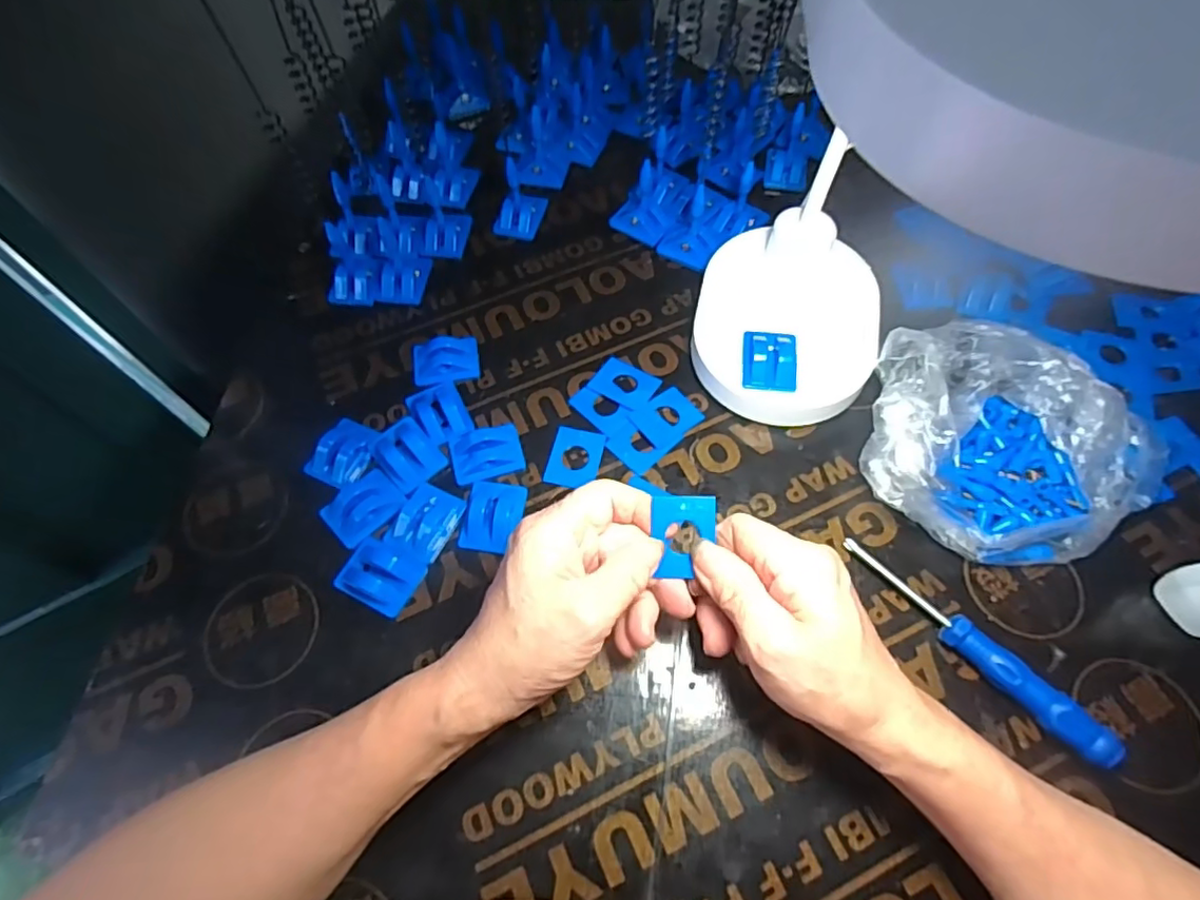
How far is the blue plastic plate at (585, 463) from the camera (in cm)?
39.6
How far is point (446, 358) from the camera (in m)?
0.427
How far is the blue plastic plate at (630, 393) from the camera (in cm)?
42.2
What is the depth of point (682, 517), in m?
0.312
